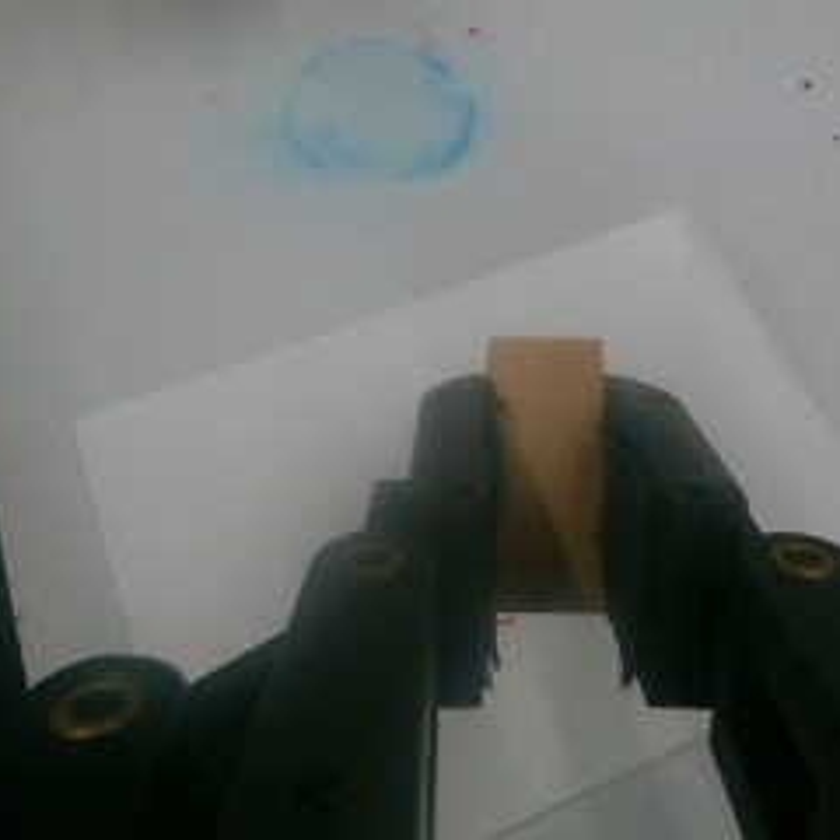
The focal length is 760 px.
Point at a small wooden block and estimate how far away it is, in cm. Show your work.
Pixel: (540, 369)
Edges: (546, 341), (546, 610)
Span in the image = 610 − 341 = 269 px
Real span ≈ 3.7 cm
Distance = focal length × real span ÷ span in the image = 760 × 3.7 ÷ 269 = 10.5 cm
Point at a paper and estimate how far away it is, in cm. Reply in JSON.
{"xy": [239, 460], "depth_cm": 15.7}
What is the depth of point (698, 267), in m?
0.179
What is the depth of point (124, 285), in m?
0.171
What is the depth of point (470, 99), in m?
0.194
